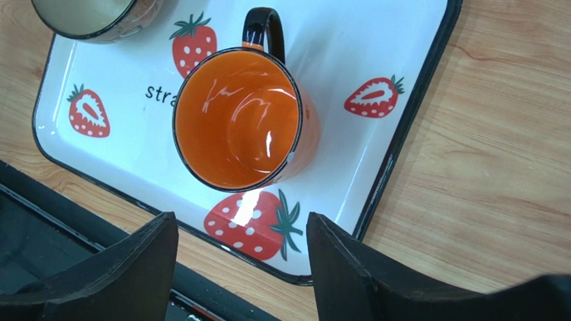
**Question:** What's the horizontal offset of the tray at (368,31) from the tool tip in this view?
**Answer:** About 9.7 centimetres right, I think.

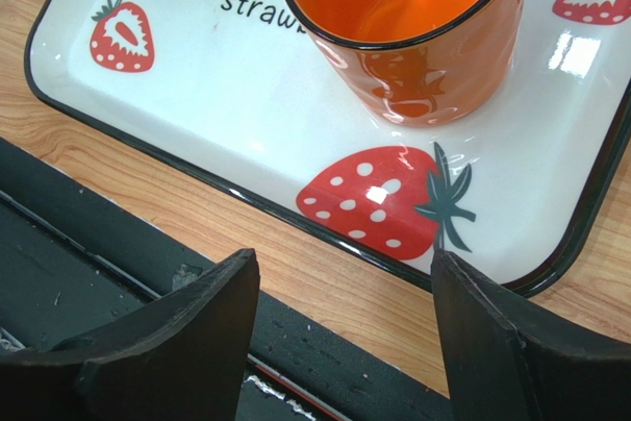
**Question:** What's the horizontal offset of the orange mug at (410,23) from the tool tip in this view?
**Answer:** About 3.3 centimetres right, I think.

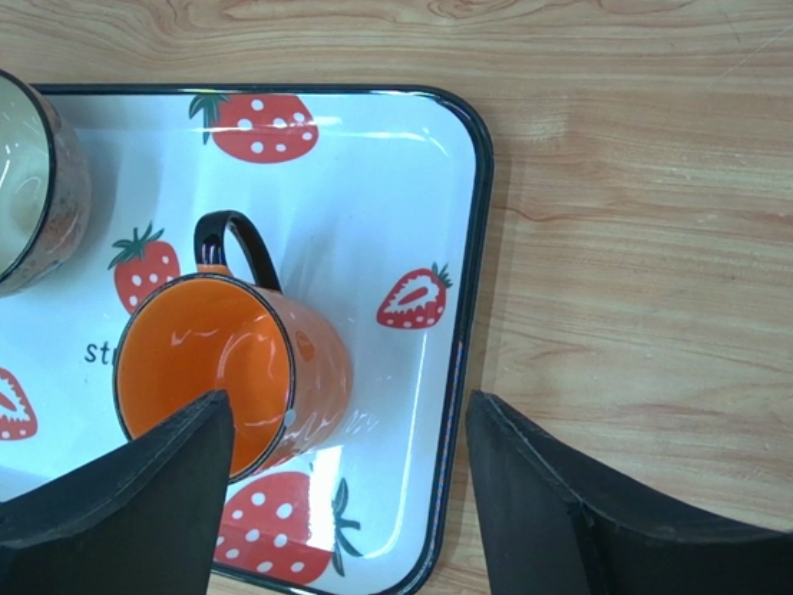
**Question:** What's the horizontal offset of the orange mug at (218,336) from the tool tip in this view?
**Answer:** About 6.8 centimetres left, I think.

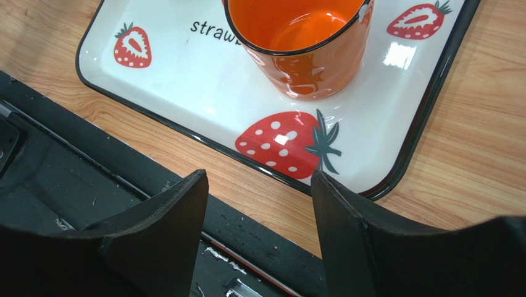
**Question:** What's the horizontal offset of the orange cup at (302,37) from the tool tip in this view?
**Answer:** About 3.7 centimetres right, I think.

